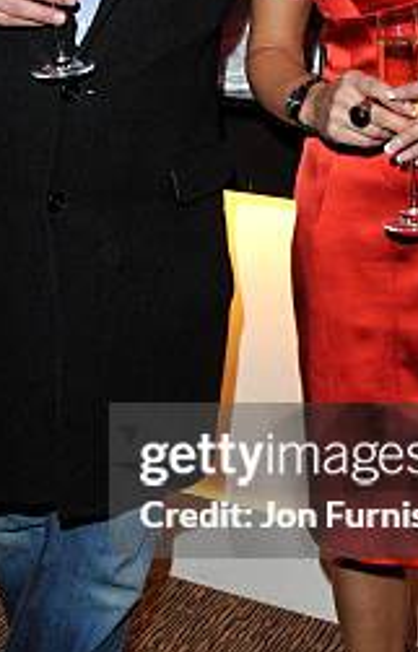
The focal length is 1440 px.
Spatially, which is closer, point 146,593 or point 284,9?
point 284,9

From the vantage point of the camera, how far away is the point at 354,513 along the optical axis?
213 centimetres

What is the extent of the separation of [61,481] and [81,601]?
22cm

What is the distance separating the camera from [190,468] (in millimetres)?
2228

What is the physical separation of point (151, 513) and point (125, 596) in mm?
133

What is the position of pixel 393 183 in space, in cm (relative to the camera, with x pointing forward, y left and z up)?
(196, -25, 20)

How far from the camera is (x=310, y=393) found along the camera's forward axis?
2130mm

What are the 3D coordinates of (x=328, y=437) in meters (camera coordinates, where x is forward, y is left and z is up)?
(2.12, -0.17, -0.16)

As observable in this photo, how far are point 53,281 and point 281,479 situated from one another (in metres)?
1.27

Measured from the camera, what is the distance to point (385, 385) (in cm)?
205

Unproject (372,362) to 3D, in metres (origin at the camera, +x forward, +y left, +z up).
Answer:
(2.04, -0.23, -0.05)

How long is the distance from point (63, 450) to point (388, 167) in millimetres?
613

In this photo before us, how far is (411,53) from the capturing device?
1765 millimetres

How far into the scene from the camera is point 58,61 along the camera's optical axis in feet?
6.13

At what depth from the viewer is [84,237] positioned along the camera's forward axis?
1992 mm

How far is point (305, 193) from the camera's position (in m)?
2.04

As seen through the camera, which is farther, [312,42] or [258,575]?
[258,575]

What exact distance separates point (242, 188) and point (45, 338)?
61cm

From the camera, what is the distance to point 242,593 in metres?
3.13

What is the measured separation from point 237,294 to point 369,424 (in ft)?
3.10

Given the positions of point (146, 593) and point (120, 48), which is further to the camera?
point (146, 593)
